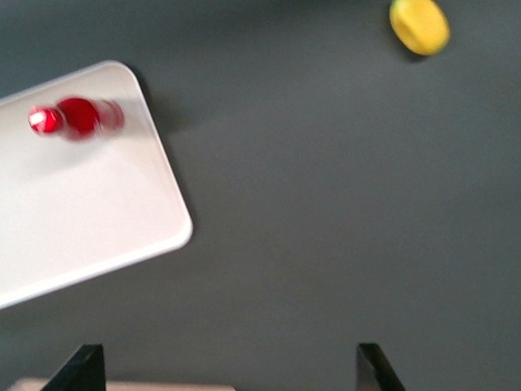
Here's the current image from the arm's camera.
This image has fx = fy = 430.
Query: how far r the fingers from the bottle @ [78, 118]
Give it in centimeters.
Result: 35.3 centimeters.
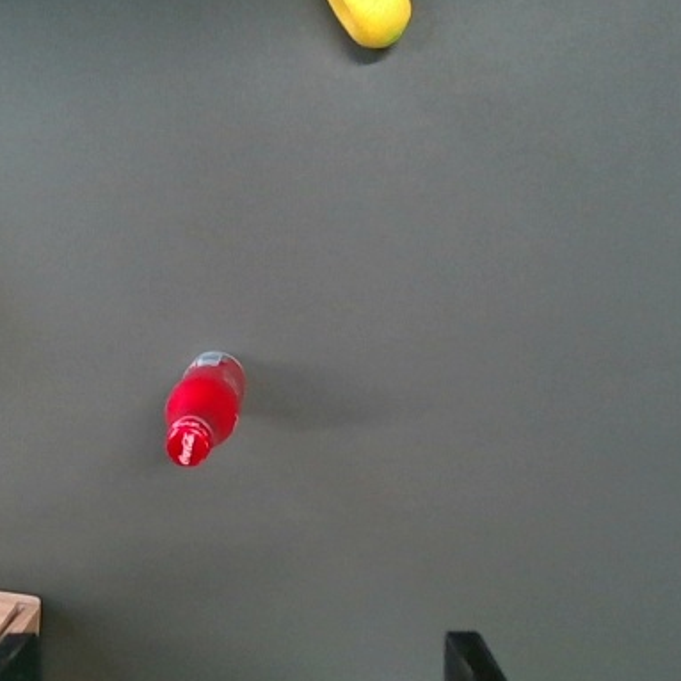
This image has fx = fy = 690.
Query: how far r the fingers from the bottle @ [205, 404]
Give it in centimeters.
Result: 32.5 centimeters.
